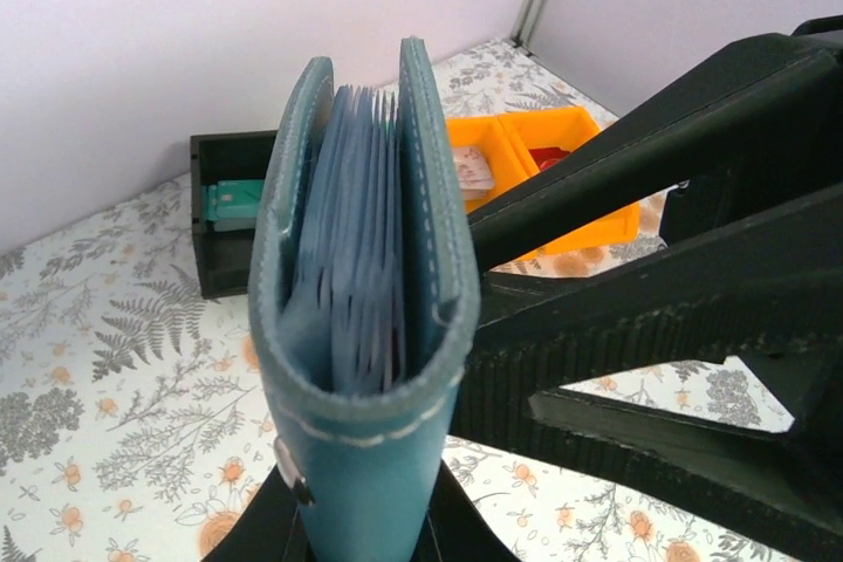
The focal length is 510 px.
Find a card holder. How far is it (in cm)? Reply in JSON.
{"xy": [363, 286], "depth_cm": 5.3}
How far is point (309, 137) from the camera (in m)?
0.070
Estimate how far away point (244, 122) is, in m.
0.638
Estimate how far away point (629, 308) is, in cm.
6.4
